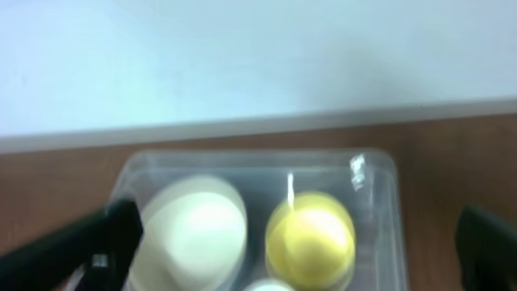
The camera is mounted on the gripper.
tool tip to the yellow bowl at pixel (310, 229)	37.5 centimetres
